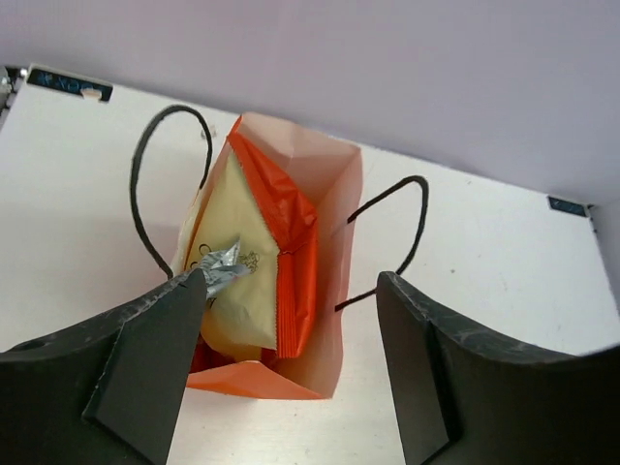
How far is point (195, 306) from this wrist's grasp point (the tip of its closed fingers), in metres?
0.04

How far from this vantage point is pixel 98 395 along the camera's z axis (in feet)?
0.24

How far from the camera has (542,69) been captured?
533 millimetres

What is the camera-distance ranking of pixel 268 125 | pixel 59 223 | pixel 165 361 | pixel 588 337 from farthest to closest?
pixel 588 337
pixel 59 223
pixel 268 125
pixel 165 361

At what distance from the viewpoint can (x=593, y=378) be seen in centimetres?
4.2

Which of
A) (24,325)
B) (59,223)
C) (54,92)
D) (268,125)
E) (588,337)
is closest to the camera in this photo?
(268,125)

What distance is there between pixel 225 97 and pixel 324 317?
17.99 inches

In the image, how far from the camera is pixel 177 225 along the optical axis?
534 mm

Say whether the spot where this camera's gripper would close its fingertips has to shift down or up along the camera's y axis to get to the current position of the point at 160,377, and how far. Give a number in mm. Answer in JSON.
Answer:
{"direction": "down", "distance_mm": 23}

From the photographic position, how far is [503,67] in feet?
1.75

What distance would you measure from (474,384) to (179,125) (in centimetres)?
61.0

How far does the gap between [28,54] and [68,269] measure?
1.087 feet

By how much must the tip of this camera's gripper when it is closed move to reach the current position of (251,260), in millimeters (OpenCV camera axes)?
(-34, 2, 145)

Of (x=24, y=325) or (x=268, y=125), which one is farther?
(x=24, y=325)

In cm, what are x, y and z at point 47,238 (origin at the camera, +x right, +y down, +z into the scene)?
(-32.1, 0.3, 47.4)

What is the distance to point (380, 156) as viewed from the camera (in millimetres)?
704

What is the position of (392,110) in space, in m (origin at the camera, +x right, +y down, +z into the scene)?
(0.149, -0.207, 0.627)

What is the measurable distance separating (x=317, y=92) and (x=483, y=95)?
0.26 m

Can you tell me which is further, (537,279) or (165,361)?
(537,279)

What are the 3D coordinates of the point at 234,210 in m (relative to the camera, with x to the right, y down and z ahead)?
(-0.054, -0.020, 0.301)

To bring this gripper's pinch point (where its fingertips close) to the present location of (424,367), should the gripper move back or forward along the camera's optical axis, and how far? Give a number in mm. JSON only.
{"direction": "back", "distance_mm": 60}

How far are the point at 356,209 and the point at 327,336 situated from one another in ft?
0.33

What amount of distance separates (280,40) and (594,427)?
55.3cm

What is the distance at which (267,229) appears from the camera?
301mm

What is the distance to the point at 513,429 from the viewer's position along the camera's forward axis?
0.187ft

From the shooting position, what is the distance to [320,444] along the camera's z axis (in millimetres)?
486
